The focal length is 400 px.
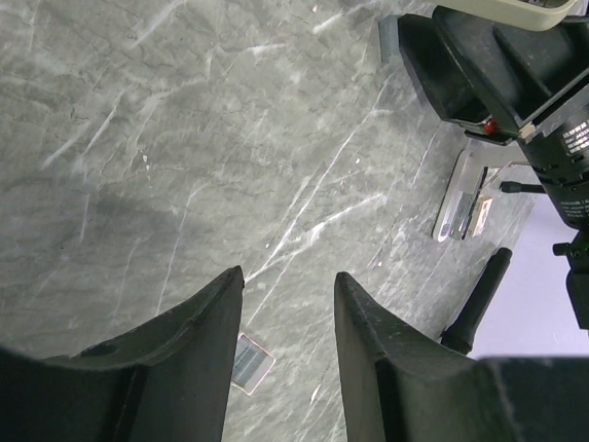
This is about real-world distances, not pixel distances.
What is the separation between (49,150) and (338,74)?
16.5cm

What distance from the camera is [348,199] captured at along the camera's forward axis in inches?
12.00

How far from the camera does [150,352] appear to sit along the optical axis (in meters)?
0.074

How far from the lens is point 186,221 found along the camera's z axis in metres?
0.203

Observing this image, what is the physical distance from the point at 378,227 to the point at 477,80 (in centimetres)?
16.1

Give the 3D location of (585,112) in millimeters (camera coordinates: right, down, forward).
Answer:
(180, -67, 243)

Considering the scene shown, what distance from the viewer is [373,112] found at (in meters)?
0.288

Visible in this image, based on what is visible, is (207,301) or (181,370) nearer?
(181,370)

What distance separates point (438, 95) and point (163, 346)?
10.62 inches

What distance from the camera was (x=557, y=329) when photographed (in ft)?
2.615

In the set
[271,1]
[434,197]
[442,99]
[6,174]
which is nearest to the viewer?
[6,174]

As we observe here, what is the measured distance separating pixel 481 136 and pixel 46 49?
9.93 inches

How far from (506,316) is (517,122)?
2.501ft

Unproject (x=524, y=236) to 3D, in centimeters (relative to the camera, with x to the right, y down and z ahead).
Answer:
(50.9, 3.5, 87.1)

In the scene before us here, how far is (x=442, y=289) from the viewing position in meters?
0.566

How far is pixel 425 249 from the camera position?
1.503 ft

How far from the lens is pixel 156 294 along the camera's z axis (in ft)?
0.675

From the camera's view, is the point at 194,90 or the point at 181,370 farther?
the point at 194,90

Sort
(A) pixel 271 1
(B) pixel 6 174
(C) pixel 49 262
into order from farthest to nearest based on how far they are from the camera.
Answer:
(A) pixel 271 1 > (C) pixel 49 262 > (B) pixel 6 174

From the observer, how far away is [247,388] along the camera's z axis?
0.291 m

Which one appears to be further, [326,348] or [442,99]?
[326,348]

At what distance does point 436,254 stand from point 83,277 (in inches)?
16.40

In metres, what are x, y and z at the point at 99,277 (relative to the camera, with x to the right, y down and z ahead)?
(-0.087, 0.025, 0.179)
